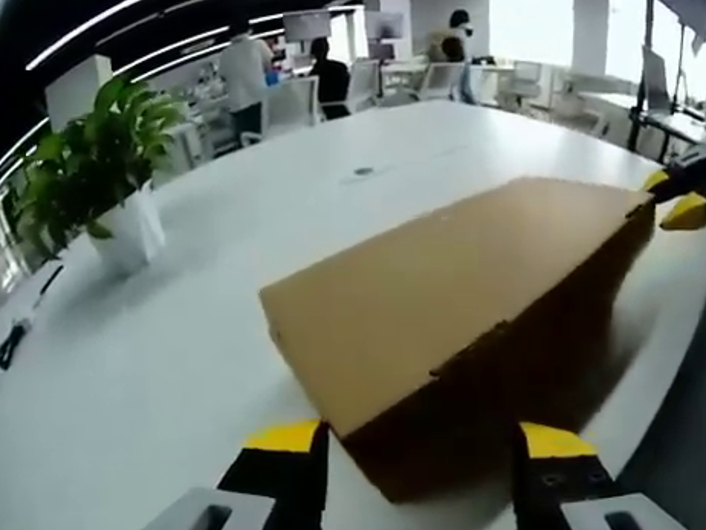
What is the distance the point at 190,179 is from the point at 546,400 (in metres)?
1.019

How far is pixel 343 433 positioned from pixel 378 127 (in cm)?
95.9

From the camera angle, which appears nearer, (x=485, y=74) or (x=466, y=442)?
(x=466, y=442)

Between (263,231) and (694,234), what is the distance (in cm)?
73.5

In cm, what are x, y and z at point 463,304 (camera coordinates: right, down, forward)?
(4.6, 1.7, 12.8)

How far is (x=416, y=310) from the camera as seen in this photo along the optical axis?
0.439 ft

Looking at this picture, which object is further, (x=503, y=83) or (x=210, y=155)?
(x=503, y=83)

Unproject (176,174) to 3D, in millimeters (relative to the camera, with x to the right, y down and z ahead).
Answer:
(-1767, -863, 2737)

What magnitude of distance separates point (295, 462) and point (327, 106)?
9.598 ft

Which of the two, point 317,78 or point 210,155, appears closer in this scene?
point 317,78

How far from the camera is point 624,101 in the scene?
4.978 feet

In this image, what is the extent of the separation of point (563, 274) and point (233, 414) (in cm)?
27.7

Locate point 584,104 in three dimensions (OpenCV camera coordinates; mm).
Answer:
(2998, -2280, 3149)

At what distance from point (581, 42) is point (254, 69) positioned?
422.7cm

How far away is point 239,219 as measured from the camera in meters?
0.567

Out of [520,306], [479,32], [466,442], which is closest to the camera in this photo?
[520,306]

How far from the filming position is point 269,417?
24.8 cm

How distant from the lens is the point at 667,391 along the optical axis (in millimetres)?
164

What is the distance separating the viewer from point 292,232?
19.09 inches

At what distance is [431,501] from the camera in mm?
170

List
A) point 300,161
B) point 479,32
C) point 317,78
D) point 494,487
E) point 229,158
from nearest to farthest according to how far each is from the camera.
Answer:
point 494,487, point 300,161, point 229,158, point 317,78, point 479,32

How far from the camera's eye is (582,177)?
1.630 ft

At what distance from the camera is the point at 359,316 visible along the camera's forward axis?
14.2cm
